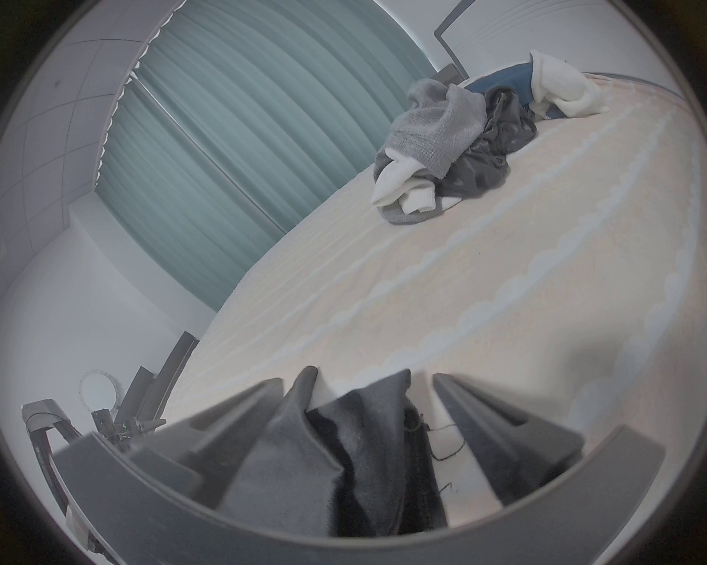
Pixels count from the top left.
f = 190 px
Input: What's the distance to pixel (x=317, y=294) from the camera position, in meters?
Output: 0.278 m.
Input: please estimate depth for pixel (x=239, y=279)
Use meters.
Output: 1.872 m.
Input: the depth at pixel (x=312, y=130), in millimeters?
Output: 1047 mm.
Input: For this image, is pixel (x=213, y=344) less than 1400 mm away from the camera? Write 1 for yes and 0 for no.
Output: 1
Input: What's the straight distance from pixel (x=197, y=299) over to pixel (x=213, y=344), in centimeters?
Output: 205.1 cm.
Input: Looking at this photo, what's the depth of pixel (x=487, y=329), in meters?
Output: 0.097 m.
